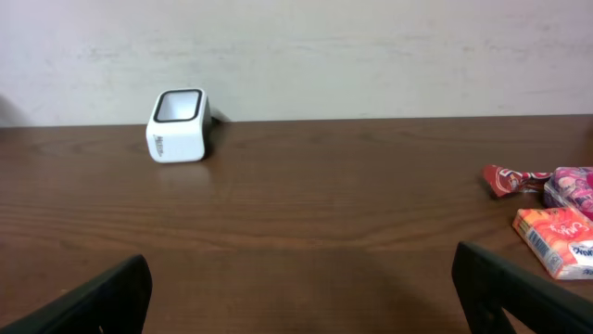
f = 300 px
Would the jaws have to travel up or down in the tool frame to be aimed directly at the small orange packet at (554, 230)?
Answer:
Down
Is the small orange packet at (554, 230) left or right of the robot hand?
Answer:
Right
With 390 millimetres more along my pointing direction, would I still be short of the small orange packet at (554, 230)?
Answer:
No
